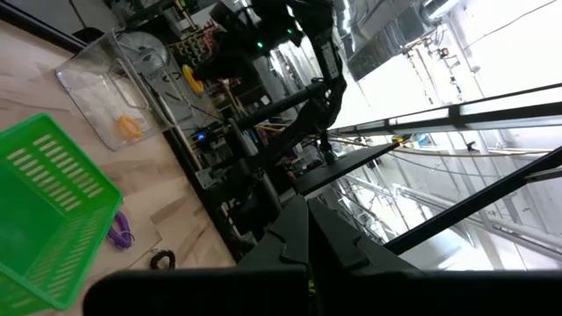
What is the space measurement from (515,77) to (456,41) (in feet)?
1.998

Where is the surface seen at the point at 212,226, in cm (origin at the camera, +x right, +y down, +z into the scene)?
(-19.7, 18.0, 78.4)

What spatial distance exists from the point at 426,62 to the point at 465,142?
3.169ft

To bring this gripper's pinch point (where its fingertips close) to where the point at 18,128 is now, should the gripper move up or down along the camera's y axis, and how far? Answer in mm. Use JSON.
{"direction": "up", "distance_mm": 47}

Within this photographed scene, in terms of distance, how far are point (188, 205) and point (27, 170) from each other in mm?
431

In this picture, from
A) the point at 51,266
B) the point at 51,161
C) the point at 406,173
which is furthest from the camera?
the point at 406,173

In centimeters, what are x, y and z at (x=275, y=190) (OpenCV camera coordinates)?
(-3.7, 13.4, 130.4)

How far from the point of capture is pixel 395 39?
2.986m

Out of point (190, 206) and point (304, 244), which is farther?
point (190, 206)

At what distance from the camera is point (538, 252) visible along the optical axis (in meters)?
2.599

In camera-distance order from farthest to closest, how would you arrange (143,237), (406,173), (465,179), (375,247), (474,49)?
(406,173)
(465,179)
(474,49)
(143,237)
(375,247)

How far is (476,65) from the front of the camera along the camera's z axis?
2.499 metres

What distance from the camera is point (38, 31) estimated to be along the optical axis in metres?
0.495

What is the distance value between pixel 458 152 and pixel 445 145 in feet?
0.592

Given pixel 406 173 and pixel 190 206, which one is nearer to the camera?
pixel 190 206

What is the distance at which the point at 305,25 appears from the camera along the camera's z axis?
496 mm

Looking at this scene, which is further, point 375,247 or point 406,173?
point 406,173

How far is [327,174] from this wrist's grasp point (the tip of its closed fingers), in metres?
1.145

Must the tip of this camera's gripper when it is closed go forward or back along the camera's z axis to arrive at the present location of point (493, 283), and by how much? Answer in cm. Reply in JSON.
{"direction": "back", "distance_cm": 7.3}

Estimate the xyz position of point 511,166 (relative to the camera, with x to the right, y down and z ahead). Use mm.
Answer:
(2173, 54, 2681)

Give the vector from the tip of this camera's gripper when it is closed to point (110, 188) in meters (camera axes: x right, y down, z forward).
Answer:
(-0.209, 0.013, 0.215)

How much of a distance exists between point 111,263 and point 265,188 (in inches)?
32.32

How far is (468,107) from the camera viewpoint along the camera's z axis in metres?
2.492

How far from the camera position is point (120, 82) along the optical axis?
19.82 inches

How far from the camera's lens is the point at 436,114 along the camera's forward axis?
9.276 ft

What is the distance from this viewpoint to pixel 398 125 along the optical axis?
3.421 m

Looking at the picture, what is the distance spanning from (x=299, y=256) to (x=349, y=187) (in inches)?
171.77
